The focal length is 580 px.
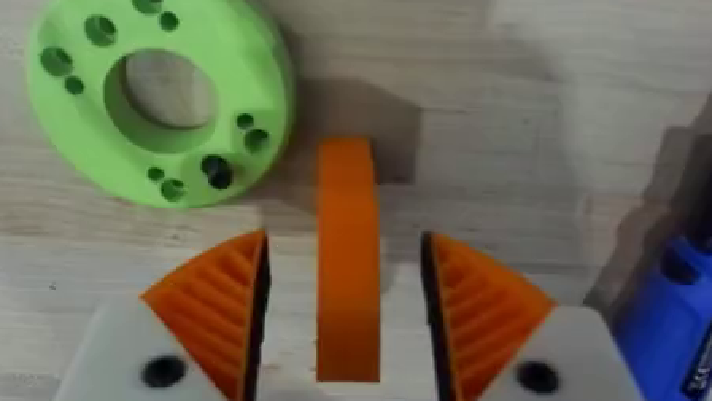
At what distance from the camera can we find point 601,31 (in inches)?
8.26

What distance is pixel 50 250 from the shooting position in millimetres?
251

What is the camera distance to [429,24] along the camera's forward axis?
205mm

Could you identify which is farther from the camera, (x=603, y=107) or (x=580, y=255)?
(x=580, y=255)

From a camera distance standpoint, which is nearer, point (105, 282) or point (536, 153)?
point (536, 153)

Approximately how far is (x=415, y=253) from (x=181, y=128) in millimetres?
114

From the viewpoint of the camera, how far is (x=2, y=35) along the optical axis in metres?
0.200

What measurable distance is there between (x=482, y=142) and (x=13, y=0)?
17.5 cm

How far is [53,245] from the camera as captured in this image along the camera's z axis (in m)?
0.249

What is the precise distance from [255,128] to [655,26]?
0.145 metres

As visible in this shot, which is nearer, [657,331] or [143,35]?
[143,35]

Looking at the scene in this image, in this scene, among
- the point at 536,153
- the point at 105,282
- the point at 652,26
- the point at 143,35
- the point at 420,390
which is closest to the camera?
the point at 143,35

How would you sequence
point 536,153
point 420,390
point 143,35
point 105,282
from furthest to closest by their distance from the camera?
point 420,390 → point 105,282 → point 536,153 → point 143,35

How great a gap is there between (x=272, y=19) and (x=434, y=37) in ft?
0.187

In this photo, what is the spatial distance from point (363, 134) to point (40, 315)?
179mm

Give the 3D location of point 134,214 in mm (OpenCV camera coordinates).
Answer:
(-94, 6, 242)

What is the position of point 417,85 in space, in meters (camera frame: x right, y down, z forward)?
(0.022, -0.043, 0.217)

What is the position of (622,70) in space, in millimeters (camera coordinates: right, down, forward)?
(97, -47, 218)

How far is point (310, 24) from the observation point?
20.3 centimetres

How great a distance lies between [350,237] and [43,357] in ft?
0.662

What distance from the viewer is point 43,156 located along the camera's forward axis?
22.6 centimetres

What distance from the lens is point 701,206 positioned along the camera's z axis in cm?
22.9

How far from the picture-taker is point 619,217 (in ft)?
0.834
